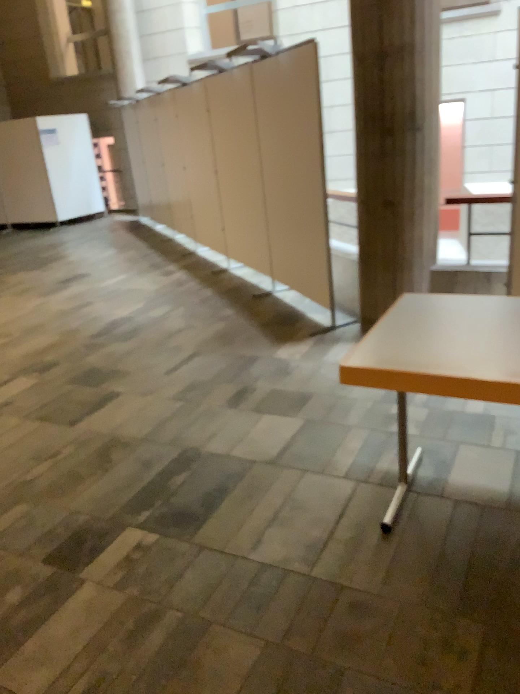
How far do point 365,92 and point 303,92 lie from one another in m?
0.64

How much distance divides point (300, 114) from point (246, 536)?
10.2ft

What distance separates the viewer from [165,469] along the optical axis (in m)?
2.80

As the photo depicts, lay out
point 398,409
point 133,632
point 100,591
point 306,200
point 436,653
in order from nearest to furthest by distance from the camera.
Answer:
point 436,653
point 133,632
point 100,591
point 398,409
point 306,200

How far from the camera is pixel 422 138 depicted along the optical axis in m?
3.56

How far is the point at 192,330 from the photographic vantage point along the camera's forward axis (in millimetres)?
4656

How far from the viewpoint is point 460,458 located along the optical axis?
264cm

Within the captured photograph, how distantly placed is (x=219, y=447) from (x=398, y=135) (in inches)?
85.8

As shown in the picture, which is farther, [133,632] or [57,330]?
[57,330]

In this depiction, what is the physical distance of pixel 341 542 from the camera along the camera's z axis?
2.21 metres

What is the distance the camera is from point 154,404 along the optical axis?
3498mm

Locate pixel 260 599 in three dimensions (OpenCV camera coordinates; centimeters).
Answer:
(0, 86, 198)

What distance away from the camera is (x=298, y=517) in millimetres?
2369

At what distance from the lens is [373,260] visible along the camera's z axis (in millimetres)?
3973

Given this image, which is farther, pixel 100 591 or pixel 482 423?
pixel 482 423

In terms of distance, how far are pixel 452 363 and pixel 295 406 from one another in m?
1.53

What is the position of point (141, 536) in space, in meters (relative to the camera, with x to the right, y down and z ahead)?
(-0.48, 0.77, 2.34)

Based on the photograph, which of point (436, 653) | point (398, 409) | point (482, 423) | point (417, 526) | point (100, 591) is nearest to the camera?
point (436, 653)

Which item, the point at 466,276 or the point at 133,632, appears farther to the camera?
the point at 466,276

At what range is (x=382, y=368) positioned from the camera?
1889 millimetres

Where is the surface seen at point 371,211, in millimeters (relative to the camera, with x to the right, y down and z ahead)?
(728, -882, 3861)

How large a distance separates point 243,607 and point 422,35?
10.5 ft

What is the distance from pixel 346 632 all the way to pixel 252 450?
46.5 inches
